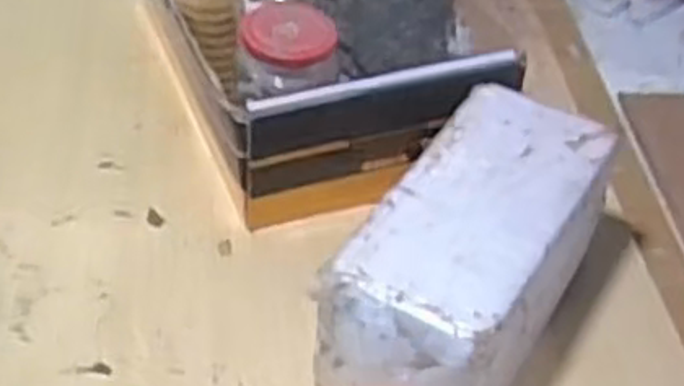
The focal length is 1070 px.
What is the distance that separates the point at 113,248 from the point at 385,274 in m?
0.231

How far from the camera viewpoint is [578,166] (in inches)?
25.99

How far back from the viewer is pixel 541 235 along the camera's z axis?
60.8 centimetres

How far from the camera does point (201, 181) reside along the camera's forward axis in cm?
77.8

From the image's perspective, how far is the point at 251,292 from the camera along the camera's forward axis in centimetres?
70.0

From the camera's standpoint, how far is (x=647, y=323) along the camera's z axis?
27.65 inches

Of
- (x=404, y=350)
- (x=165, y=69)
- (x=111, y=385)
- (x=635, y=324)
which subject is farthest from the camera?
(x=165, y=69)

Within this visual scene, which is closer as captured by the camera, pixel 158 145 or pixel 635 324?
pixel 635 324

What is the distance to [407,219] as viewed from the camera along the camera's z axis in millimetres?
612

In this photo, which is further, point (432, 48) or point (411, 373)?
point (432, 48)

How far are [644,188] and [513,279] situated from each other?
0.285m

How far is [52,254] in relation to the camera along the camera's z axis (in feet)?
2.346

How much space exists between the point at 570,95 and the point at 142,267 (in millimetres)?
410

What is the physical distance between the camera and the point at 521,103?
27.88 inches

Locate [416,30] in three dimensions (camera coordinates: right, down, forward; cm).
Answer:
(5.6, -12.3, 80.4)

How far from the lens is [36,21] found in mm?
911

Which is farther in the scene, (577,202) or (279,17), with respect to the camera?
(279,17)

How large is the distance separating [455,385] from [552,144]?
7.40 inches

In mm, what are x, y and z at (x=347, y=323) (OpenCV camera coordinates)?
(3, 70, 576)

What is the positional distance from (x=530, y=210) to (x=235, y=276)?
0.205m

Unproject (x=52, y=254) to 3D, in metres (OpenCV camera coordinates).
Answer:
(-0.196, 0.042, 0.715)

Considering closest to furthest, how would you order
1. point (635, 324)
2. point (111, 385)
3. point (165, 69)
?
point (111, 385), point (635, 324), point (165, 69)

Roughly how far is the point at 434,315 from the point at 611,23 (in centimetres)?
55.3
